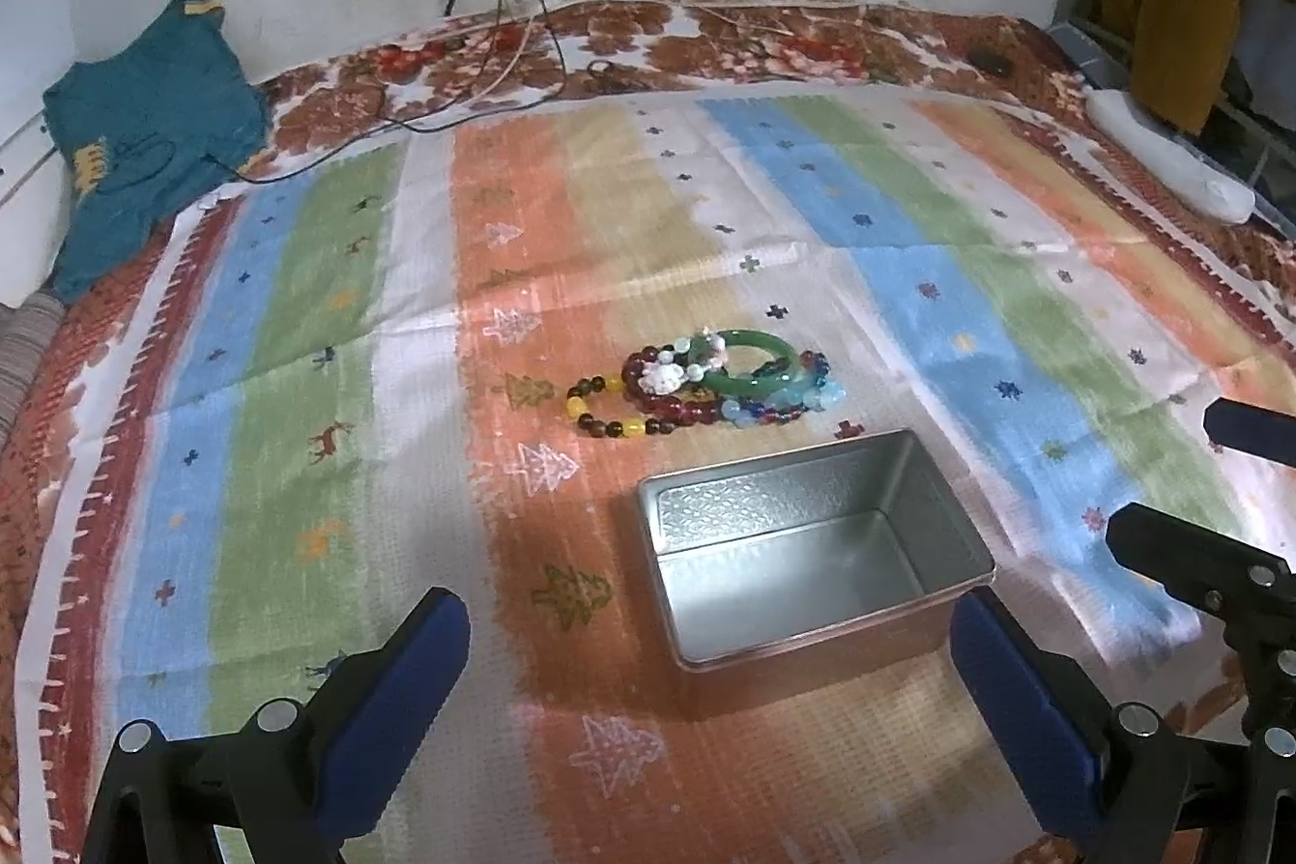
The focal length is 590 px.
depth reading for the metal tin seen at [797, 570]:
11.8 in
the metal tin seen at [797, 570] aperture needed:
4.2 in
